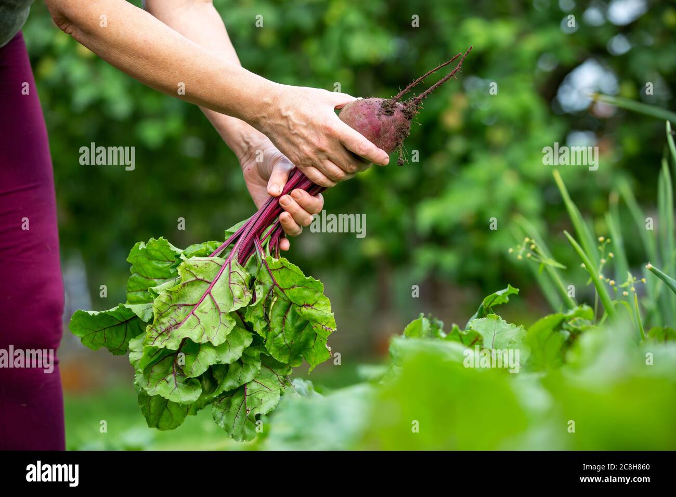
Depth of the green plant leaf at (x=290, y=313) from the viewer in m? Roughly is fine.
approx. 1.07 m
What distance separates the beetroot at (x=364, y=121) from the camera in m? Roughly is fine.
approx. 1.13 m
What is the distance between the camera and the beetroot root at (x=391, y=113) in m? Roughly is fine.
approx. 1.15 m
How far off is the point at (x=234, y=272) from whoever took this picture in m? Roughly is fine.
approx. 1.08 m
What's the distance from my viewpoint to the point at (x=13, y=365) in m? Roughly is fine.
approx. 1.17 m
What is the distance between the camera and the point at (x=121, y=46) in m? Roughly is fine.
approx. 1.06 m
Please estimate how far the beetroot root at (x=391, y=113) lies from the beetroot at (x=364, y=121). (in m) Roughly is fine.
approx. 0.04 m
